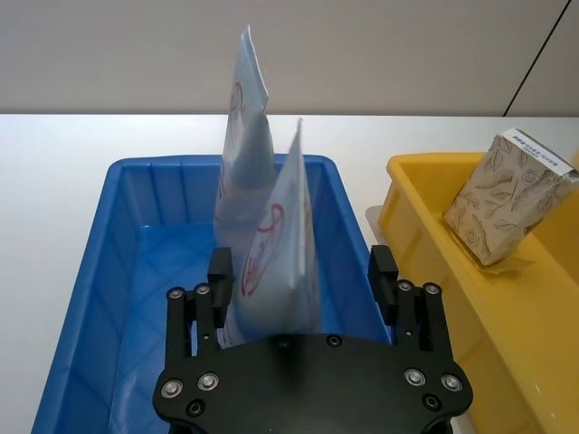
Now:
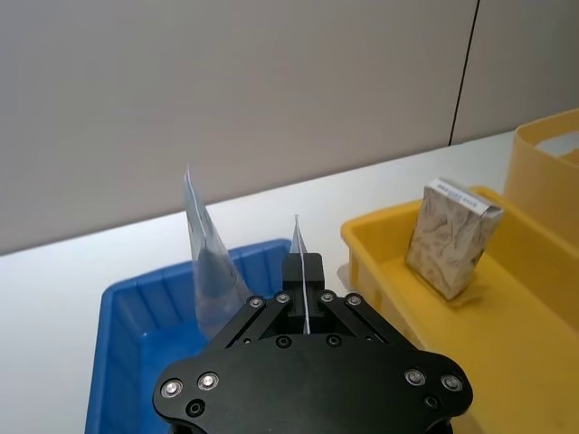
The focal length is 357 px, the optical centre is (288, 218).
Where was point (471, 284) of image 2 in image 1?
[510, 256]
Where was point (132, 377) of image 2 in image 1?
[127, 264]
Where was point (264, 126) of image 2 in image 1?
[320, 35]
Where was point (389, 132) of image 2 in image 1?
[448, 83]
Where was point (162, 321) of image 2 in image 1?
[168, 216]
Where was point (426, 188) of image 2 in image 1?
[497, 137]
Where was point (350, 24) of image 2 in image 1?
out of view
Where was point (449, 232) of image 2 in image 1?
[509, 192]
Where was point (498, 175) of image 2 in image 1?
hidden
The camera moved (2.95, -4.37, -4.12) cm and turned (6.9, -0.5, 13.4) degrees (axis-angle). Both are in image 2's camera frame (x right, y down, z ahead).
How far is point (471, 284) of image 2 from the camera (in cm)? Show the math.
Same point in image 1: (510, 256)
Lens distortion: small
Corrected for the turn = (510, 256) rotated by (-6.9, 0.5, -13.4) degrees = (525, 246)
Disparity in x = 525 - 471 = 54 px
Pixels from centre = 525 - 288 = 237 px
Depth = (focal length * move right - pixels from centre * move ahead) / disparity = (357 * 2.95 - 237 * (-4.12)) / 54 = (1053.15 - (-976.44)) / 54 = 2029.59 / 54 = 37.6 cm
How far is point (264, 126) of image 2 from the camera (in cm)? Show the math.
Same point in image 1: (320, 35)
Lens distortion: small
Corrected for the turn = (320, 35) rotated by (-6.9, 0.5, -13.4) degrees = (285, 83)
Disparity in y = 83 - 126 = -43 px
Pixels from centre = 83 - 218 = -135 px
Depth = (focal length * move down - pixels from centre * move ahead) / disparity = (357 * (-4.37) - (-135) * (-4.12)) / (-43) = (-1560.09 - 556.2) / (-43) = -2116.29 / (-43) = 49.2 cm
